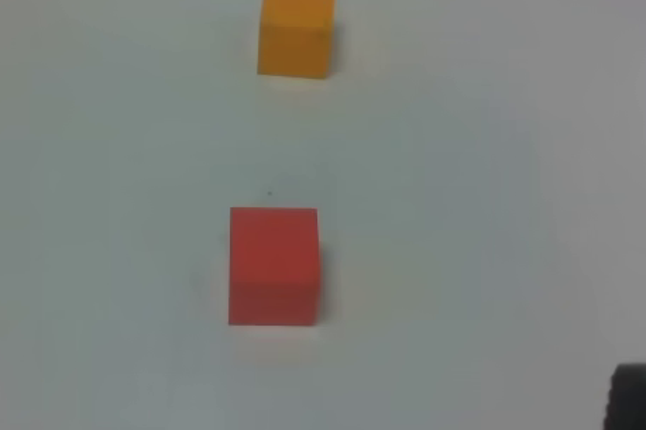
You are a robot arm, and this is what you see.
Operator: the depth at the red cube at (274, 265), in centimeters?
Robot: 37.2 cm
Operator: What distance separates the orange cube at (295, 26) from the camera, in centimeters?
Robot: 47.5 cm
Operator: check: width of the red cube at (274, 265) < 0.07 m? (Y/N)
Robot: Y
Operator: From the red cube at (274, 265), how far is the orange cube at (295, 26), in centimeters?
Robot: 16.4 cm
